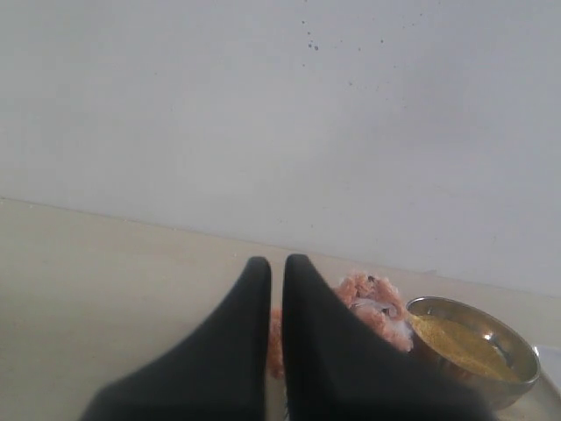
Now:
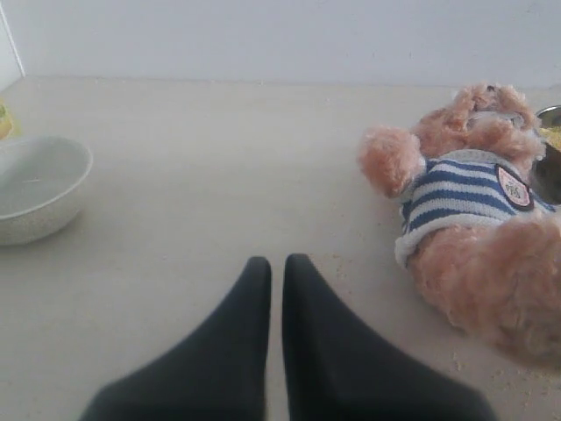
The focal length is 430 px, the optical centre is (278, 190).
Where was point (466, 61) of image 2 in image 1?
[358, 240]
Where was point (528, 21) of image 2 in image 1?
[407, 216]
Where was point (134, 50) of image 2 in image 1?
[52, 178]
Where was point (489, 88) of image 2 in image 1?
[369, 278]
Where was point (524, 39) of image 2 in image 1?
[404, 229]
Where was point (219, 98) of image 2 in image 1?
[129, 238]
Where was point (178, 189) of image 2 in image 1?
[61, 336]
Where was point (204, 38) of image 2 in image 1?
[127, 180]
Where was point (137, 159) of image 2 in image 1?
[23, 295]
